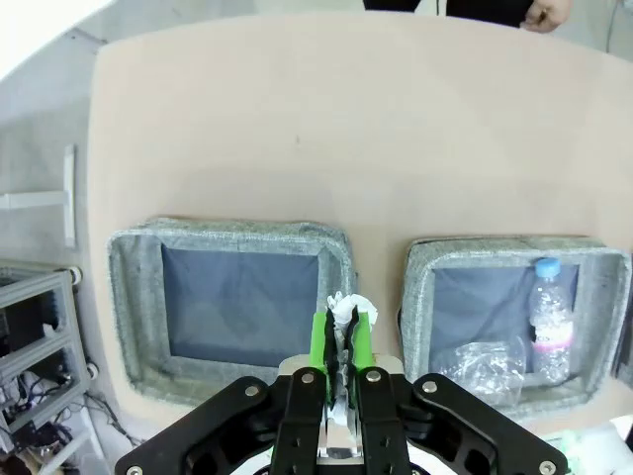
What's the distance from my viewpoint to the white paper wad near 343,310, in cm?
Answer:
It's 14.2 centimeters away.
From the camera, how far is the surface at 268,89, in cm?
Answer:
Estimated at 40.6 centimeters.
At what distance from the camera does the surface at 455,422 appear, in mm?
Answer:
87 millimeters or so.
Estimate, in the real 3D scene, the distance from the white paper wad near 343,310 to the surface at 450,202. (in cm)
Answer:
I get 31.2 centimeters.
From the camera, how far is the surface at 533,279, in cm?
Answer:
Somewhere near 40.6 centimeters.
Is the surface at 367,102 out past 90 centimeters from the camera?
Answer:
no
